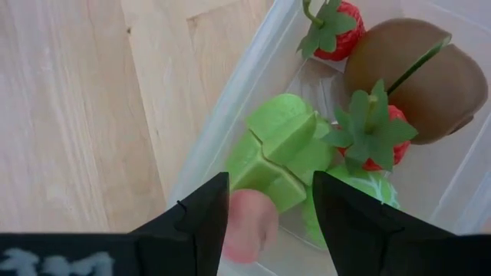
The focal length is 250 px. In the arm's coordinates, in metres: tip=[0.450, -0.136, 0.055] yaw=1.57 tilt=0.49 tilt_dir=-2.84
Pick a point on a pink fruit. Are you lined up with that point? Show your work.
Pink fruit: pixel (253, 213)
Going straight down, the gripper lands at: (272, 179)
Error right in the image ≈ -0.008 m
Error up in the image ≈ -0.015 m
Image right, in the arm's axes = (cos(yaw), sin(yaw)) = (cos(1.57), sin(1.57)) = (0.001, 1.000)
Image up, in the arm's axes = (-sin(yaw), cos(yaw)) = (-1.000, 0.001)
Move = error right × image right + error up × image up = -0.008 × (0.001, 1.000) + (-0.015) × (-1.000, 0.001) = (0.015, -0.008) m
Target = tip + move = (0.450, -0.136) + (0.015, -0.008) = (0.465, -0.144) m
Length of the move = √(0.015² + (-0.008)²) = 0.017 m
Lined up (within 0.02 m)? 0.017 < 0.02, so yes
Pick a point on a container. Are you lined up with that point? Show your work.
Container: pixel (440, 179)
Going straight down, the gripper lands at: (272, 179)
Error right in the image ≈ 0.101 m
Error up in the image ≈ -0.002 m
Image right, in the arm's axes = (cos(yaw), sin(yaw)) = (cos(1.57), sin(1.57)) = (0.001, 1.000)
Image up, in the arm's axes = (-sin(yaw), cos(yaw)) = (-1.000, 0.001)
Move = error right × image right + error up × image up = 0.101 × (0.001, 1.000) + (-0.002) × (-1.000, 0.001) = (0.002, 0.101) m
Target = tip + move = (0.450, -0.136) + (0.002, 0.101) = (0.452, -0.035) m
Length of the move = √(0.002² + 0.101²) = 0.101 m
Lined up (within 0.02 m)? 0.101 ≥ 0.02, so no
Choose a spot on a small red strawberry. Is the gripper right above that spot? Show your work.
Small red strawberry: pixel (336, 31)
Going straight down, the gripper lands at: (272, 179)
Error right in the image ≈ 0.035 m
Error up in the image ≈ 0.078 m
Image right, in the arm's axes = (cos(yaw), sin(yaw)) = (cos(1.57), sin(1.57)) = (0.001, 1.000)
Image up, in the arm's axes = (-sin(yaw), cos(yaw)) = (-1.000, 0.001)
Move = error right × image right + error up × image up = 0.035 × (0.001, 1.000) + 0.078 × (-1.000, 0.001) = (-0.078, 0.035) m
Target = tip + move = (0.450, -0.136) + (-0.078, 0.035) = (0.372, -0.101) m
Length of the move = √((-0.078)² + 0.035²) = 0.085 m
Lined up (within 0.02 m)? 0.085 ≥ 0.02, so no
